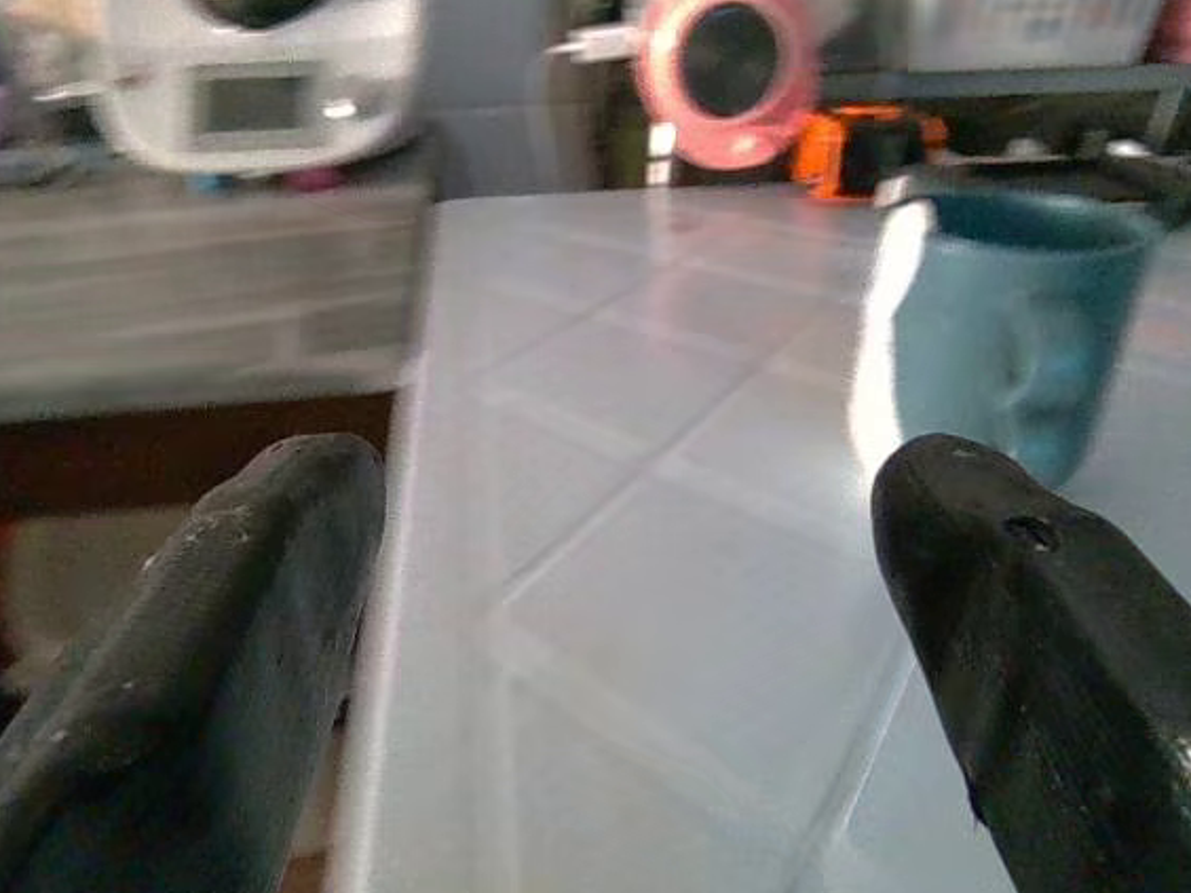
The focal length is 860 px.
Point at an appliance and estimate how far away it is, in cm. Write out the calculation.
Position in the image: (265, 55)
Edges: (98, 52), (425, 52)
Apparent span = 425 - 98 = 327 px
Physical span ≈ 28.5 cm
Depth = focal length · physical span / apparent span = 860 · 28.5 / 327 = 75.0 cm
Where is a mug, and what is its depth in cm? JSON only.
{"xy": [1012, 321], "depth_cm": 23.6}
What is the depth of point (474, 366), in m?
0.40
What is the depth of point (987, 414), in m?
0.25
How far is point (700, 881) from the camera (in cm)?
17.2
